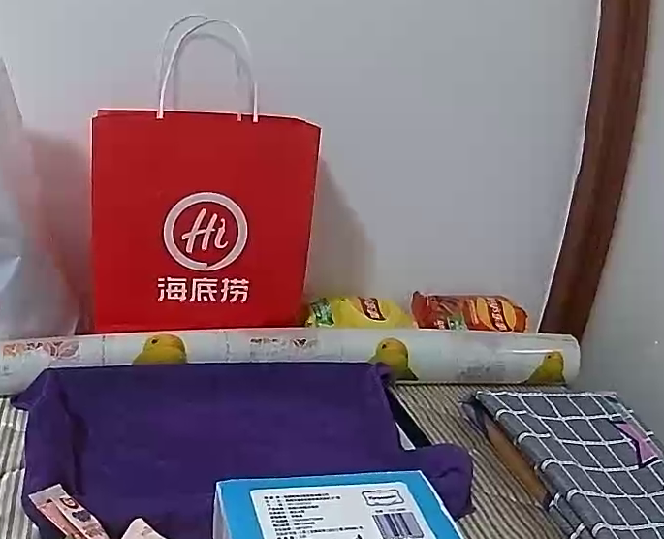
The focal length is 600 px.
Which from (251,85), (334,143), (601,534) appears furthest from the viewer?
(334,143)

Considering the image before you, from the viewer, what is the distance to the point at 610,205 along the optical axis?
2.815ft

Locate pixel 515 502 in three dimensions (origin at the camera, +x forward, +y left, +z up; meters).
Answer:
(0.511, -0.179, -0.204)

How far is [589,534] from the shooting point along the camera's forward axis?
44.5 cm

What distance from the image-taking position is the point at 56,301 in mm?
574

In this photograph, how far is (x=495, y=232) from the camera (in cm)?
87.0

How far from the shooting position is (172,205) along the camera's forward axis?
582 mm

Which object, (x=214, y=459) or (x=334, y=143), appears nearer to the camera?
(x=214, y=459)

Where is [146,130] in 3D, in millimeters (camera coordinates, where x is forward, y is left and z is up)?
(552, 170, 142)

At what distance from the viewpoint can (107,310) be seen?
59.8 centimetres

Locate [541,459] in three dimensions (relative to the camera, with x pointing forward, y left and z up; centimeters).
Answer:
(51.5, -20.1, -16.3)

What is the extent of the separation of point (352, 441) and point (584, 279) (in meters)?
0.55

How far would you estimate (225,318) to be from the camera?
641 millimetres

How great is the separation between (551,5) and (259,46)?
0.43 m

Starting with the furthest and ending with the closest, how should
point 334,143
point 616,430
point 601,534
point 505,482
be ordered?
point 334,143, point 616,430, point 505,482, point 601,534

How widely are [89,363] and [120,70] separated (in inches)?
13.18

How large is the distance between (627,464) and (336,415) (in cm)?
32.6

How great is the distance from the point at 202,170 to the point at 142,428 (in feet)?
0.85

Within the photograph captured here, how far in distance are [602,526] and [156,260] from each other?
0.49 meters

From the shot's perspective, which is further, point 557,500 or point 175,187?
point 175,187

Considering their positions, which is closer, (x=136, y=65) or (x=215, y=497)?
(x=215, y=497)

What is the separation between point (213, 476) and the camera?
1.511ft

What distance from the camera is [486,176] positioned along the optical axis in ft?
2.73
